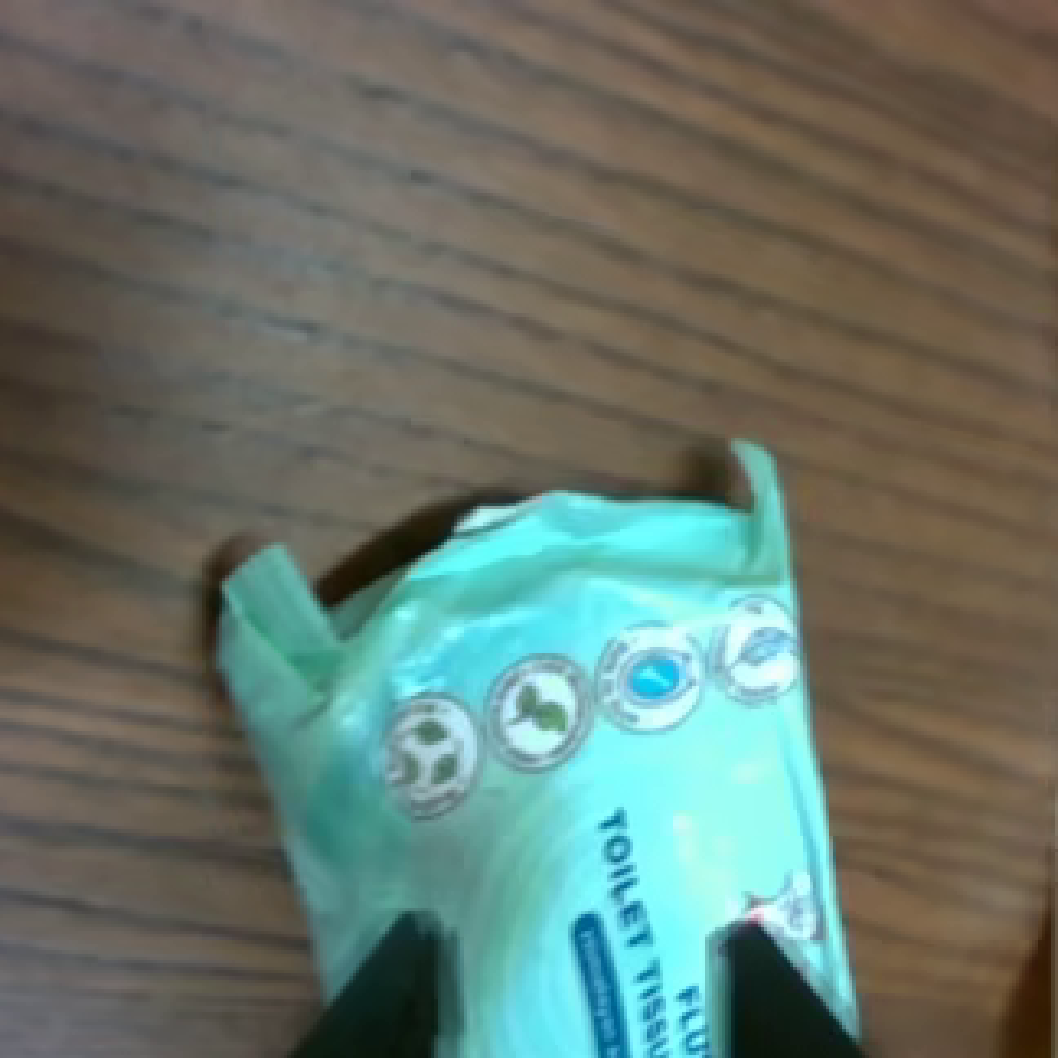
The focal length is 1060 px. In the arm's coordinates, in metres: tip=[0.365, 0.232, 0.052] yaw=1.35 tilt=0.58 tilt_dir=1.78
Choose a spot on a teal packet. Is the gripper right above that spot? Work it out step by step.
Teal packet: pixel (530, 720)
Where the gripper would land: (525, 893)
Error right in the image ≈ 0.005 m
Error up in the image ≈ 0.015 m
Image right, in the arm's axes = (cos(yaw), sin(yaw)) = (cos(1.35), sin(1.35)) = (0.219, 0.976)
Image up, in the arm's axes = (-sin(yaw), cos(yaw)) = (-0.976, 0.219)
Move = error right × image right + error up × image up = 0.005 × (0.219, 0.976) + 0.015 × (-0.976, 0.219) = (-0.014, 0.008) m
New position = tip + move = (0.365, 0.232) + (-0.014, 0.008) = (0.351, 0.240) m
Distance to move = √((-0.014)² + 0.008²) = 0.016 m
Lined up (within 0.02 m)? 0.016 < 0.02, so yes
